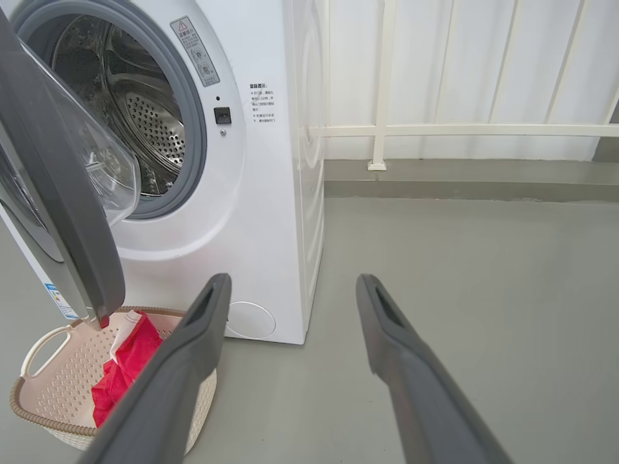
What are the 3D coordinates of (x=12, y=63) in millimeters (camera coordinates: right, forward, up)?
(-185, 184, 107)

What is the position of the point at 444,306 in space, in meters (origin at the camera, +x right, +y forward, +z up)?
(0.313, 0.756, -0.176)

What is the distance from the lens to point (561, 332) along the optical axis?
67.7 cm

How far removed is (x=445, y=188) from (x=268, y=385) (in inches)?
38.56

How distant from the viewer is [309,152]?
1.864ft

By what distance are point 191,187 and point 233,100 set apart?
0.508ft

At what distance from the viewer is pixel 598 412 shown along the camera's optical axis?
52.5 cm

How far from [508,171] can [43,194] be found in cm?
144.1

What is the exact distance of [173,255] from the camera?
555mm

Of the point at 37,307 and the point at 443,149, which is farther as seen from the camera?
the point at 443,149

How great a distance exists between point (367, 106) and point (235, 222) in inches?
39.28

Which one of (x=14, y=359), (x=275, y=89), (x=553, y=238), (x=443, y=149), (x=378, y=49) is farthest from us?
(x=443, y=149)

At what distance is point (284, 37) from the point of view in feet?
1.231

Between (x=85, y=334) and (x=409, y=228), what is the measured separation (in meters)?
0.936

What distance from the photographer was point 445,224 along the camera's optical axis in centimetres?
108.5

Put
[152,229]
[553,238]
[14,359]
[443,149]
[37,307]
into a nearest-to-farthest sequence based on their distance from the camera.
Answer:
[152,229]
[14,359]
[37,307]
[553,238]
[443,149]

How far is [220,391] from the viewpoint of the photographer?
569 millimetres

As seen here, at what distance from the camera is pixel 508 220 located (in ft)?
3.594

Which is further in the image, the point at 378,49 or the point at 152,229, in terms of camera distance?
the point at 378,49

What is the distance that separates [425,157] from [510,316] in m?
0.888

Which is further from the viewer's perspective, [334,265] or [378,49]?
[378,49]

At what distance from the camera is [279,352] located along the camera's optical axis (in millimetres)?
646

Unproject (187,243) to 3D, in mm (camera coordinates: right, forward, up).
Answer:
(-220, 551, -21)
